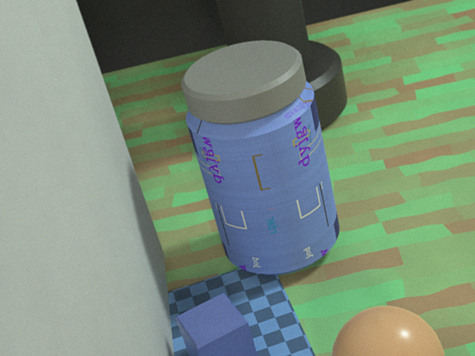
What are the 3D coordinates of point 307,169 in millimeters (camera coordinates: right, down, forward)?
(32, -4, 365)

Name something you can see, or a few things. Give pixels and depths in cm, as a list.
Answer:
- cube (216, 329): 33.7 cm

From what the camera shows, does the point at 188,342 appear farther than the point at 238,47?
No

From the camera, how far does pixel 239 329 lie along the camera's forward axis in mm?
337

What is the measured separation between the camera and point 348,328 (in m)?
0.300

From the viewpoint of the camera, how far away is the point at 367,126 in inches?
19.60

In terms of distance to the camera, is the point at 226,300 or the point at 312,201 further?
the point at 312,201

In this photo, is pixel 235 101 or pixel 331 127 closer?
pixel 235 101

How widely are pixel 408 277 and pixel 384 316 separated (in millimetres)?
84

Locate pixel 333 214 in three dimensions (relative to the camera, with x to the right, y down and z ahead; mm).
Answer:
(47, 18, 393)

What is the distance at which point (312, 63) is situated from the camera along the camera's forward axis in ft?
1.669

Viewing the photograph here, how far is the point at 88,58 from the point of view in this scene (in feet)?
1.135

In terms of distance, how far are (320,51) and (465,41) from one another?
0.116 m

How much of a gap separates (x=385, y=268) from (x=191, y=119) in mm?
117

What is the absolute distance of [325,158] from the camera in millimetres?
381

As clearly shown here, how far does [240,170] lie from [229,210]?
0.026 meters

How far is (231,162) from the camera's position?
1.166 feet

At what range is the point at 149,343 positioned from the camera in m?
0.306
